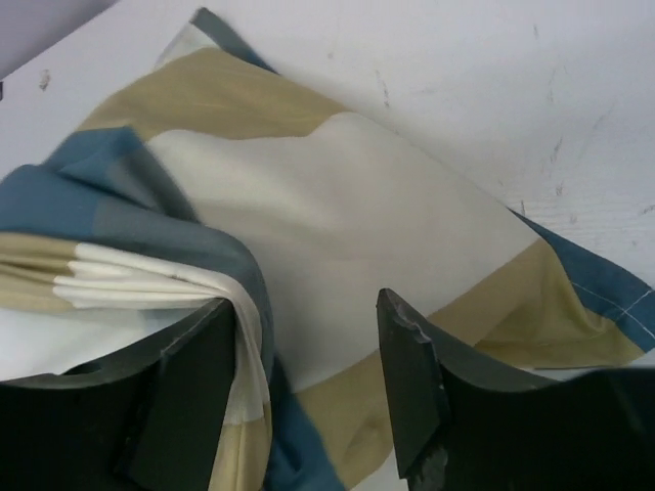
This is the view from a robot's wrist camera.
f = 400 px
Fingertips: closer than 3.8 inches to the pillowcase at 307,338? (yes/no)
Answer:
Yes
